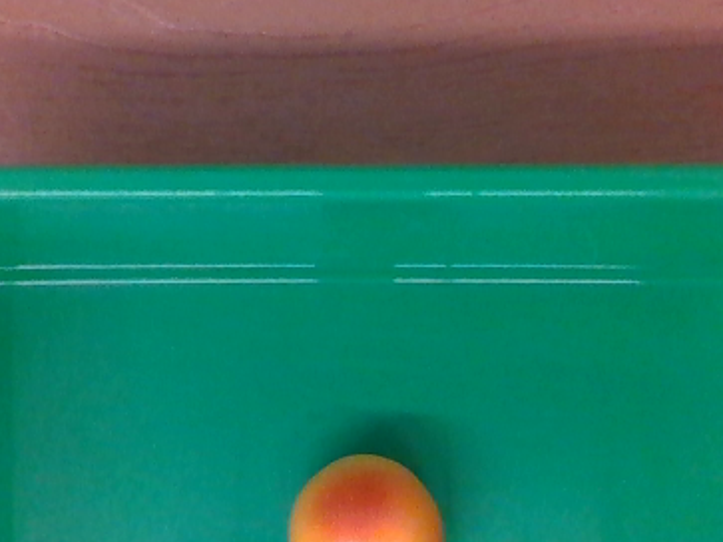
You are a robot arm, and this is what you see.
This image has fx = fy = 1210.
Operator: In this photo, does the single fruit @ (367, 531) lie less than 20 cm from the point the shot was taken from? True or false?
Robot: False
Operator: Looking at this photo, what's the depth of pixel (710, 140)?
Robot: 52.9 cm
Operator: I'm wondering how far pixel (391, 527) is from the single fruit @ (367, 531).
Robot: 0.9 cm
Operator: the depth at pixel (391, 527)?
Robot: 46.5 cm
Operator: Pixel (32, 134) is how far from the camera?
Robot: 52.9 cm
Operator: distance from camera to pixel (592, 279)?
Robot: 52.2 cm
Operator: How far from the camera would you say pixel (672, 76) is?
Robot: 52.9 cm
